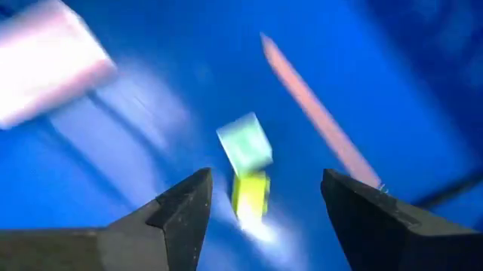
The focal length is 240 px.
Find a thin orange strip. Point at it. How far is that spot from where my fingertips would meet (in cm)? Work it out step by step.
Where the fingertips would meet: at (269, 177), depth ~ 10.9 cm
Thin orange strip: at (351, 158), depth ~ 23.3 cm
Ahead = object depth - fingertip depth = 23.3 - 10.9 = 12.4 cm
Right of the fingertips ~ 9.1 cm
Down from the fingertips ~ 0.3 cm
Distance = sqrt(ahead**2 + right**2 + down**2) = sqrt(12.4**2 + 9.1**2 + 0.3**2) = 15.4 cm
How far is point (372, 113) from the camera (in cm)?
23.6
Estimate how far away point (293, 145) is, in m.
0.23
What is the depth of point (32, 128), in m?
0.19
